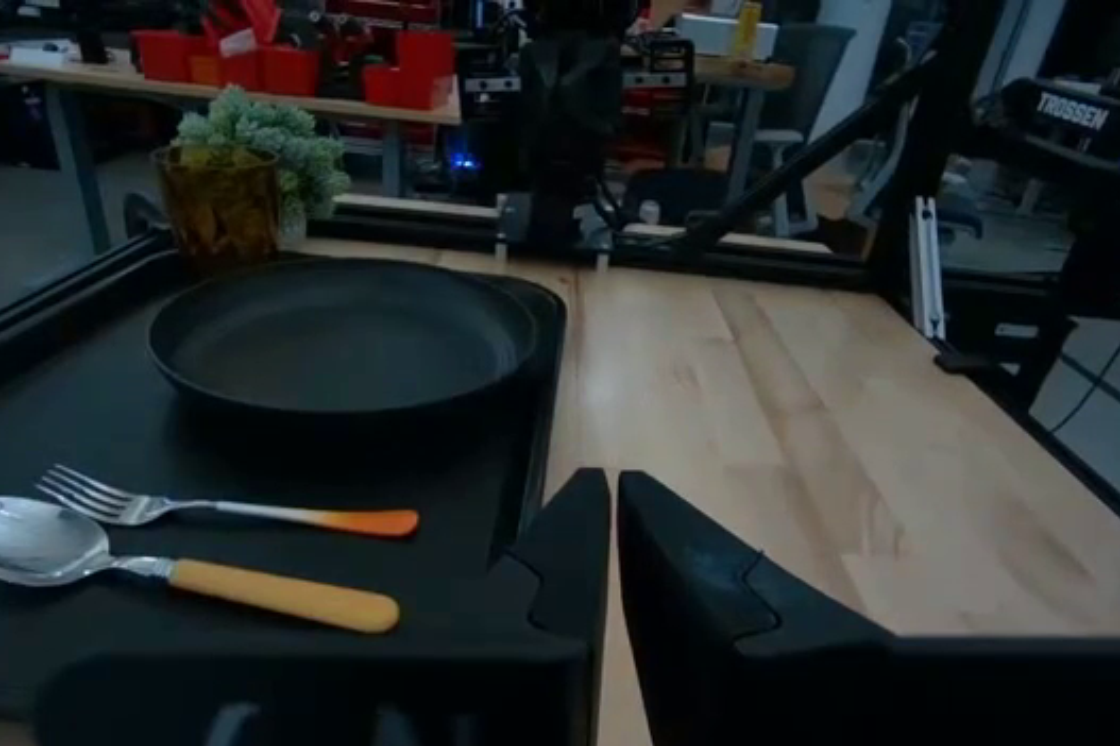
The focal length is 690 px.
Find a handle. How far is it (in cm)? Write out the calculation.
Location: (355, 608)
Endpoints: (170, 572), (399, 618)
Apparent size = √((399 - 170)² + (618 - 572)²) = 234 px
Physical size ≈ 10.0 cm
Depth = focal length × physical size / apparent size = 690 × 10.0 / 234 = 29.5 cm
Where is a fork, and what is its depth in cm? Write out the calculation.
Location: (120, 509)
Endpoints: (36, 487), (403, 535)
Apparent size = √((403 - 36)² + (535 - 487)²) = 370 px
Physical size ≈ 18.4 cm
Depth = focal length × physical size / apparent size = 690 × 18.4 / 370 = 34.3 cm
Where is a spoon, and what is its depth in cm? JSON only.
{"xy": [22, 538], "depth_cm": 28.4}
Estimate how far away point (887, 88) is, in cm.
66.0
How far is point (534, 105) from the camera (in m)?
0.524
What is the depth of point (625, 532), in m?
0.092
